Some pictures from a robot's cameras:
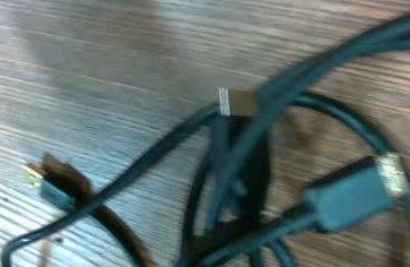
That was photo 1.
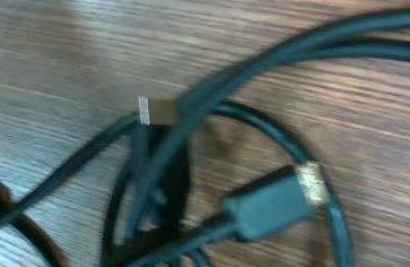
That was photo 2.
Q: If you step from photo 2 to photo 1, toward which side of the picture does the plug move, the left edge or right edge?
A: right edge
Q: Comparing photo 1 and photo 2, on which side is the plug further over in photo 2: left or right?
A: left
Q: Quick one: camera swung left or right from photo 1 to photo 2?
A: right
